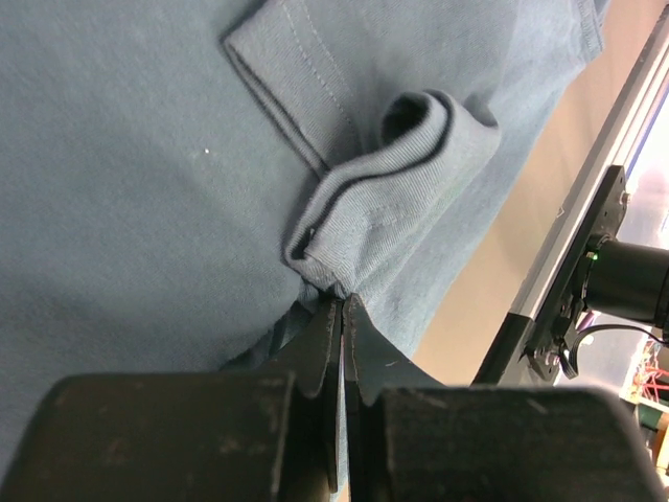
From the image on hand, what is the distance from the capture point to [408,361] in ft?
0.28

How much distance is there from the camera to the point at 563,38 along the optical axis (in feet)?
0.74

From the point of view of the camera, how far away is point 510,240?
0.853 ft

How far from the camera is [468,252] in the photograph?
0.21 m

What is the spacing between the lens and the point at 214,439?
31 millimetres

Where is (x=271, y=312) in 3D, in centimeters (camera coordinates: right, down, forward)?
(-2.0, 1.8, 11.9)

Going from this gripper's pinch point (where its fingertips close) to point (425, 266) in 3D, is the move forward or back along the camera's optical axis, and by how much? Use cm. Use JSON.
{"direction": "forward", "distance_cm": 3.9}

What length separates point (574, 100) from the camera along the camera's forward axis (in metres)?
0.28

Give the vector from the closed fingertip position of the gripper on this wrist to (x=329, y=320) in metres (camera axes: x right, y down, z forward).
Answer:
(-0.004, 0.000, -0.035)

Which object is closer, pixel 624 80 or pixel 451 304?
pixel 451 304

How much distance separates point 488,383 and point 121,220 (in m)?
0.28

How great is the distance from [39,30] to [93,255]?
0.140 ft

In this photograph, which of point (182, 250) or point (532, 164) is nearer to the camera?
point (182, 250)

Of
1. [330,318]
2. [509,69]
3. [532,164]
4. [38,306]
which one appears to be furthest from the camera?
[532,164]

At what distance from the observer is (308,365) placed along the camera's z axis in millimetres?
83

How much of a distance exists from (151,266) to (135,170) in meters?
0.02

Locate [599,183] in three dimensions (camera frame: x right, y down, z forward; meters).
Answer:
(0.230, -0.060, 0.358)

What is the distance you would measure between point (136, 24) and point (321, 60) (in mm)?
46

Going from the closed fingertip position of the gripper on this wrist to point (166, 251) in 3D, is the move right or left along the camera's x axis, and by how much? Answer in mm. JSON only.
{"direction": "left", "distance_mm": 42}

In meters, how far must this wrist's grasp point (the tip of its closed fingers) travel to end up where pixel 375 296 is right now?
0.01

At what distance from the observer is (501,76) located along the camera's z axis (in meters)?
0.18

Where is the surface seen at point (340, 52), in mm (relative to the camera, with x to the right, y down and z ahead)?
(0, -56, 115)

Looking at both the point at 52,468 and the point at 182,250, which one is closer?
the point at 52,468

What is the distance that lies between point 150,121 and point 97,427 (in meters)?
0.07

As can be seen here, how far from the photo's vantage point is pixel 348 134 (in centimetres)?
12.5

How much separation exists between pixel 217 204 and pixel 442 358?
17.5 cm

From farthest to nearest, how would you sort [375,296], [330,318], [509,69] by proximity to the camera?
1. [509,69]
2. [375,296]
3. [330,318]
